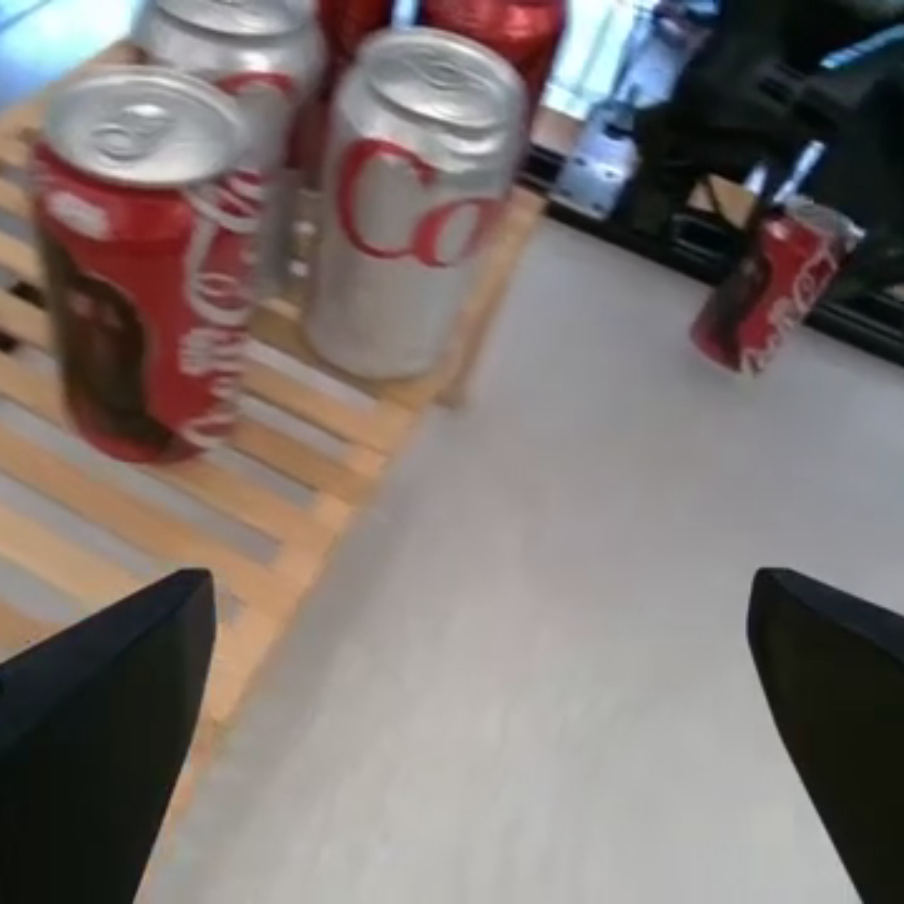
- Tell me the along-axis distance from the gripper's tips to the silver can located at (423,151). (in m) Digits only.
= 0.171
- To get the tool pointing straight at the silver can located at (423,151), which way do I go and by how much? (in m) Digits only. Positive means right and down.
= -0.003, -0.059
